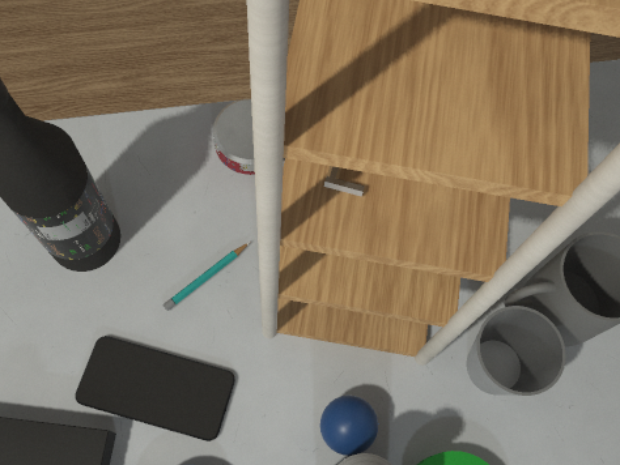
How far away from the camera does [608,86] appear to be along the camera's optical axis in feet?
2.868

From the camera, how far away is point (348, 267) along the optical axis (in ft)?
2.011

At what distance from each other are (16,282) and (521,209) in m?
0.565

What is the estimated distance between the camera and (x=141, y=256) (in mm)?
760

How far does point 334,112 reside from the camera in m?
0.361

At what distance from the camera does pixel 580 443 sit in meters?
0.712

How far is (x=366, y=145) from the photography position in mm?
355

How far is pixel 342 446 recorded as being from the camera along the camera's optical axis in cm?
65.5

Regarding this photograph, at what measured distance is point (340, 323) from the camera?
73.1 centimetres

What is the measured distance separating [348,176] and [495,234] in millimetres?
111

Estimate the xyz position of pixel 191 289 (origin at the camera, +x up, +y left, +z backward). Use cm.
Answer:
(-6.0, 12.5, -74.2)

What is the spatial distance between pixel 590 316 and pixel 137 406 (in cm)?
44.5

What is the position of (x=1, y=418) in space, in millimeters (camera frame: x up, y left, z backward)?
(-175, 288, -659)

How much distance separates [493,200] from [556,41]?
13.9 cm

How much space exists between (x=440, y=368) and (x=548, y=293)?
138 millimetres

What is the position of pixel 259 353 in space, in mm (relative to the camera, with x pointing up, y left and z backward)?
(-126, 52, -729)

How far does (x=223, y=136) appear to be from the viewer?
779 millimetres
